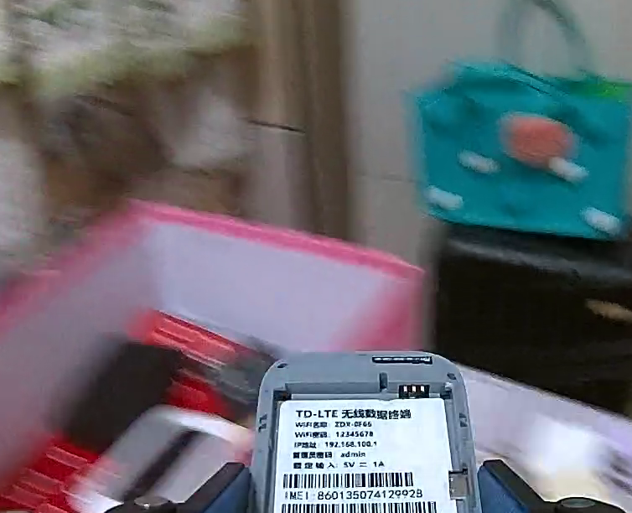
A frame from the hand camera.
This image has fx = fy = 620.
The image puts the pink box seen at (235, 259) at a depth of 42 cm.
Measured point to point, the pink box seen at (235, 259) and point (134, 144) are 117 cm apart.
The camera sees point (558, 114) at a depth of 77 cm.
